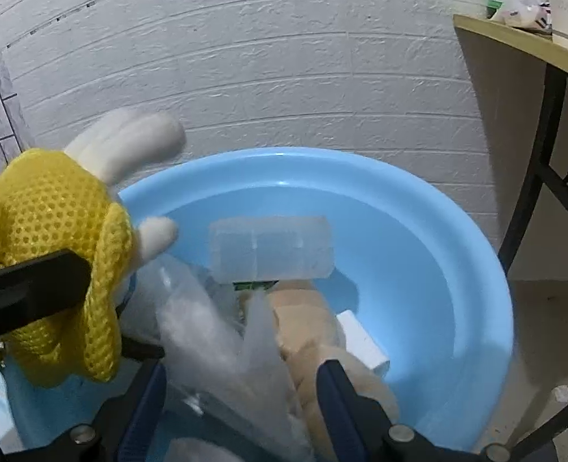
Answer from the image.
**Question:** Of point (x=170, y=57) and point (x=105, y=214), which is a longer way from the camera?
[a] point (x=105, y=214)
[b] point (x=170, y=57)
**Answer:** [b] point (x=170, y=57)

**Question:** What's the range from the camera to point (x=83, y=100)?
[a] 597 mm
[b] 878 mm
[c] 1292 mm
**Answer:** [a] 597 mm

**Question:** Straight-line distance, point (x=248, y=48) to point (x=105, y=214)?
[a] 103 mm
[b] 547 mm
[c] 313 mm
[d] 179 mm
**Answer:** [b] 547 mm

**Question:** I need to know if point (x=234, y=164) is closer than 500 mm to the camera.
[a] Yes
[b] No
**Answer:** [a] Yes

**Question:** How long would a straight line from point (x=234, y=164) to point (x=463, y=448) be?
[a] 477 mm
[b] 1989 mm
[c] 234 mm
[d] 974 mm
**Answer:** [c] 234 mm

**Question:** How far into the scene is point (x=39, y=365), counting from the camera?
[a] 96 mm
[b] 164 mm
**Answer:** [a] 96 mm

